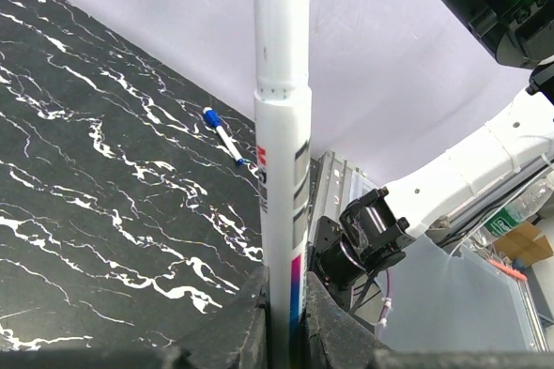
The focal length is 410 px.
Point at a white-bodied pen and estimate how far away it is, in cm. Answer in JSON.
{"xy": [282, 168], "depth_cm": 8.0}
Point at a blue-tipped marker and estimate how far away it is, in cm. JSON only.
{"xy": [223, 136], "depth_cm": 62.9}
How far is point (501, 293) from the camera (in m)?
0.857
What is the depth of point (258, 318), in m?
0.096
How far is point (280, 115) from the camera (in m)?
0.073
